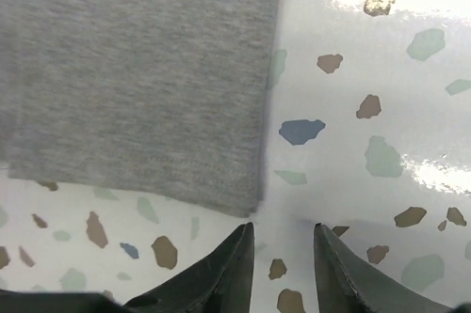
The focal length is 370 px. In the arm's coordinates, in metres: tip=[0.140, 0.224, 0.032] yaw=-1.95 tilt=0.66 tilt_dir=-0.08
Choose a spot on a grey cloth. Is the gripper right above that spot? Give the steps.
Grey cloth: at (145, 52)
Going straight down, the gripper lands at: (295, 215)
Error right in the image ≈ -0.066 m
Error up in the image ≈ 0.073 m
Image right, in the arm's axes = (cos(yaw), sin(yaw)) = (cos(-1.95), sin(-1.95)) = (-0.370, -0.929)
Image up, in the arm's axes = (-sin(yaw), cos(yaw)) = (0.929, -0.370)
Move = error right × image right + error up × image up = -0.066 × (-0.370, -0.929) + 0.073 × (0.929, -0.370) = (0.092, 0.034) m
New position = tip + move = (0.140, 0.224) + (0.092, 0.034) = (0.232, 0.258) m
Length of the move = √(0.092² + 0.034²) = 0.098 m
Lined up (within 0.02 m)? 0.098 ≥ 0.02, so no
